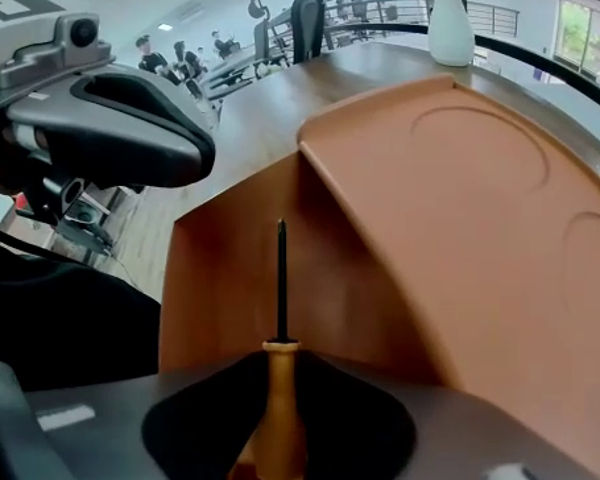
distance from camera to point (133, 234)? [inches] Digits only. 73.9
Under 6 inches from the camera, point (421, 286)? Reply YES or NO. YES
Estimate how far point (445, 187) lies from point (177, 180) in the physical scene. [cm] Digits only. 13.5
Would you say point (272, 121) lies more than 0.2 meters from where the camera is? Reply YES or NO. YES
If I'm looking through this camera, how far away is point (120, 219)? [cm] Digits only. 227.2
